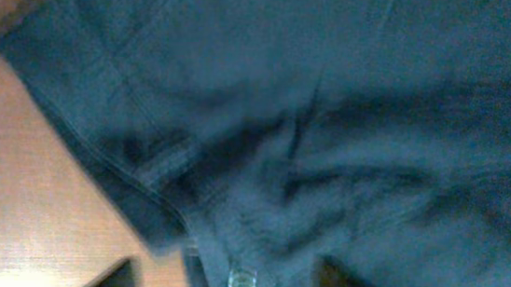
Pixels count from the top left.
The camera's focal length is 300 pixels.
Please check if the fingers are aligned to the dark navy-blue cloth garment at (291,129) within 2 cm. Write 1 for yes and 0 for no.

0

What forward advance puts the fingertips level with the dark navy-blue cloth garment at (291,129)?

That'd be 0.140 m.

